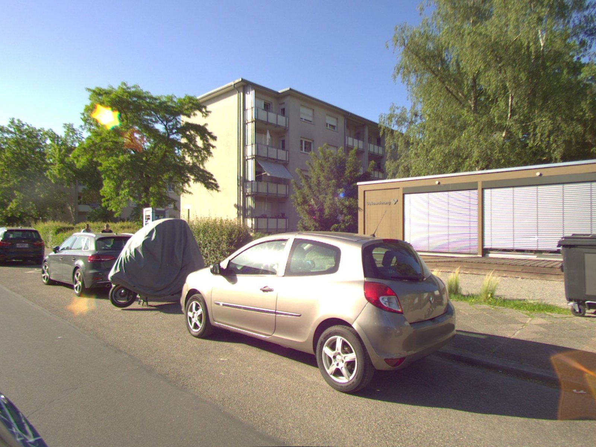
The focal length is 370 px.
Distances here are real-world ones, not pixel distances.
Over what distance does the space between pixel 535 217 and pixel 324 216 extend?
791 centimetres

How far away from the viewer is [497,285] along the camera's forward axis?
7.33 m

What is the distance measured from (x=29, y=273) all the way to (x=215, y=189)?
41.9 ft

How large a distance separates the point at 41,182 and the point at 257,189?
43333 mm

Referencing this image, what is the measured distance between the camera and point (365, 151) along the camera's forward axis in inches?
1500

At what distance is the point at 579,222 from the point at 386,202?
5932mm

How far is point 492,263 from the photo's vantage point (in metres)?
9.70

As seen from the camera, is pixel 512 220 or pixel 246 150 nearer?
pixel 512 220

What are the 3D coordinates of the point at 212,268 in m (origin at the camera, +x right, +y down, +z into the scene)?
(-1.29, 0.65, 5.64)

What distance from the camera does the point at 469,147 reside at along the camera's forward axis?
17.3 meters

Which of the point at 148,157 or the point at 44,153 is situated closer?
the point at 148,157

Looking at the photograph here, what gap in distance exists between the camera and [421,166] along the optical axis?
1789cm

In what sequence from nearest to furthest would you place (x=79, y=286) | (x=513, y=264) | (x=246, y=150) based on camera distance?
(x=79, y=286) → (x=513, y=264) → (x=246, y=150)

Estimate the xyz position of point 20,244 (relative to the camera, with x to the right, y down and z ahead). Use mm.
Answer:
(-11695, 855, 15688)

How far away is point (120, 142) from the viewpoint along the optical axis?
1052 inches

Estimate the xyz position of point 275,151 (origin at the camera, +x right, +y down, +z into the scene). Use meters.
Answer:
(-1.71, -5.44, 28.88)

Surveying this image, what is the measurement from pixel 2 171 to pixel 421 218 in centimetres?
5631

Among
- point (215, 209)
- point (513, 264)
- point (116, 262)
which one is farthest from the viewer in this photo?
point (215, 209)

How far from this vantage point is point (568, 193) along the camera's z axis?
1029cm

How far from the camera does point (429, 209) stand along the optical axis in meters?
13.0

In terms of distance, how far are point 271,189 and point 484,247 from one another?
18.7m

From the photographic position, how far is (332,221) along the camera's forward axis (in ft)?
53.4

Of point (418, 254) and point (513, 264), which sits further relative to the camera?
point (513, 264)
